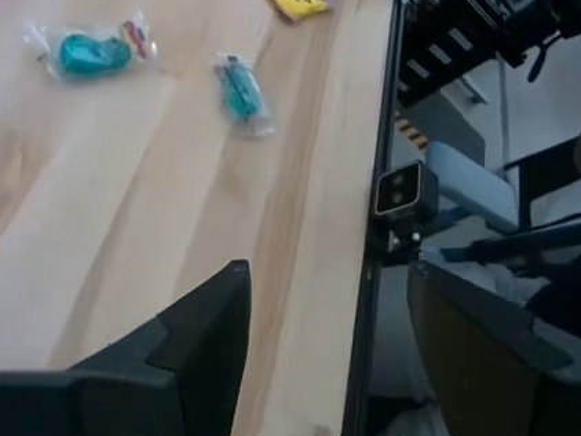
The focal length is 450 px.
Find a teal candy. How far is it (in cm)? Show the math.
Position in the image: (91, 58)
Edges: (59, 54), (129, 59)
Apparent span = √((129 - 59)² + (59 - 54)²) = 70 px
Physical span ≈ 4.0 cm
Depth = focal length × physical span / apparent span = 450 × 4.0 / 70 = 25.7 cm
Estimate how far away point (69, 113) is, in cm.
25.3
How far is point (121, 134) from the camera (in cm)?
26.9
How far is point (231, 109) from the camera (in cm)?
32.8
